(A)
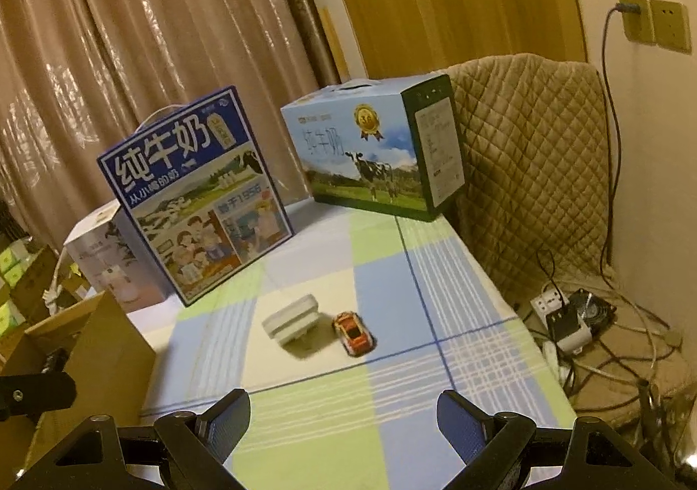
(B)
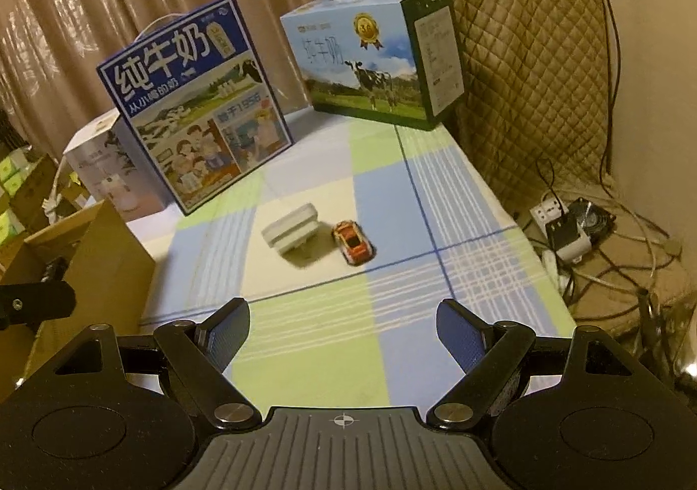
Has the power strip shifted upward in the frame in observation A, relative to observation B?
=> No
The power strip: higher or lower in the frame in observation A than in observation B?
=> Lower
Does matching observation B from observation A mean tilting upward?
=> No
